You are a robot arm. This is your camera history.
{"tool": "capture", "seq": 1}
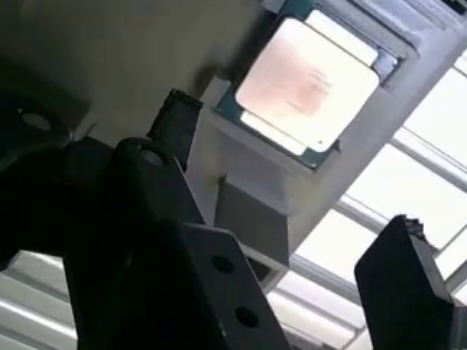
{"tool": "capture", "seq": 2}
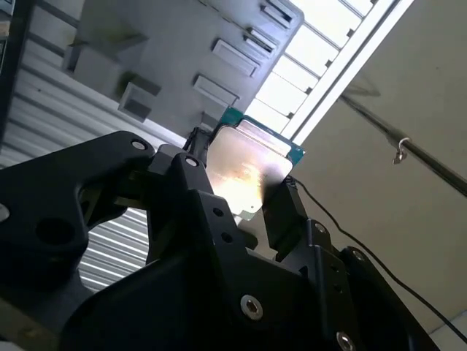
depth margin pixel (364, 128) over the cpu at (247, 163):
45.3 inches
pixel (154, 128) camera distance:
15.6 inches
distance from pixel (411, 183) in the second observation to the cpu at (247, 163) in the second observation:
62.7 inches
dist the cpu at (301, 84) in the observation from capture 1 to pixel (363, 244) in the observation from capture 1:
3.8 inches
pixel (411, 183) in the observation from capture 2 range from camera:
57.3 inches
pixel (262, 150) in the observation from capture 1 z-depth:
8.8 inches
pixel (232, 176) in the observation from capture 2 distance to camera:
5.6 inches
